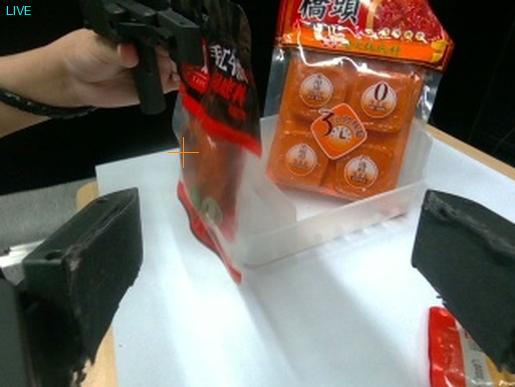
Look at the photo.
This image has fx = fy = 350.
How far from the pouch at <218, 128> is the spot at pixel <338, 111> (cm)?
23.0 centimetres
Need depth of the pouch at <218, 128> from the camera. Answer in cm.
19.9 centimetres
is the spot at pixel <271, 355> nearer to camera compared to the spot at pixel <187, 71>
no
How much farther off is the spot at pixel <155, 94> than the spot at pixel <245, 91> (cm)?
13.2 centimetres
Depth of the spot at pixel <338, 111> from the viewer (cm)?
39.2 centimetres
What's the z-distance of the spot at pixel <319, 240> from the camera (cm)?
36.8 centimetres
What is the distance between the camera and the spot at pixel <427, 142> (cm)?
38.0 centimetres
